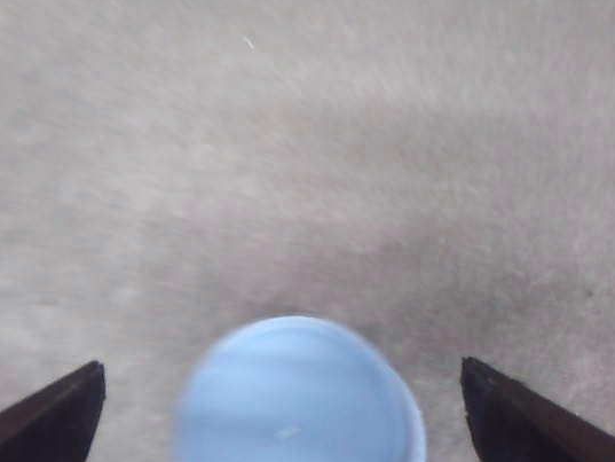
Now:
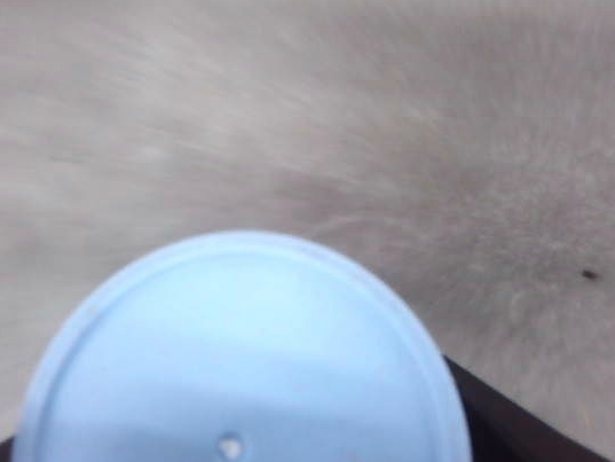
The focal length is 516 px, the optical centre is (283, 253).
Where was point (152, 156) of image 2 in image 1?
[128, 293]
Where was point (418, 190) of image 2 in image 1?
[367, 311]
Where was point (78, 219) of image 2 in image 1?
[58, 356]
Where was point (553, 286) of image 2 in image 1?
hidden
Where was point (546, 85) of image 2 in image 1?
[465, 215]
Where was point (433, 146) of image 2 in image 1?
[376, 271]
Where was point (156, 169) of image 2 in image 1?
[131, 304]
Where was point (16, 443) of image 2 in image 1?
moved
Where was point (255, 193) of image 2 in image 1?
[224, 321]
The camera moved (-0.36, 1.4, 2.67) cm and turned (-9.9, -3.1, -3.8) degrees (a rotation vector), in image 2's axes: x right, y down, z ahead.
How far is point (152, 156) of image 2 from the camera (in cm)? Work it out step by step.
Match in image 1: (128, 293)
Lens distortion: small
With the camera's turn undone = (128, 293) rotated by (9.9, 3.1, 3.8) degrees = (158, 194)
Disparity in y = 194 - 156 = 38 px
Pixels from centre = 194 - 253 = -59 px
Depth = (focal length · move down - pixels from centre · move ahead) / disparity = (516 · 1.4 - (-59) · 2.67) / 38 = (722.4 - (-157.53)) / 38 = 879.93 / 38 = 23.2 cm
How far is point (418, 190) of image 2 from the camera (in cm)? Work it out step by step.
Match in image 1: (367, 311)
Lens distortion: small
With the camera's turn undone = (367, 311) rotated by (9.9, 3.1, 3.8) degrees = (394, 228)
Disparity in y = 228 - 190 = 38 px
Pixels from centre = 228 - 253 = -25 px
Depth = (focal length · move down - pixels from centre · move ahead) / disparity = (516 · 1.4 - (-25) · 2.67) / 38 = (722.4 - (-66.75)) / 38 = 789.15 / 38 = 20.8 cm
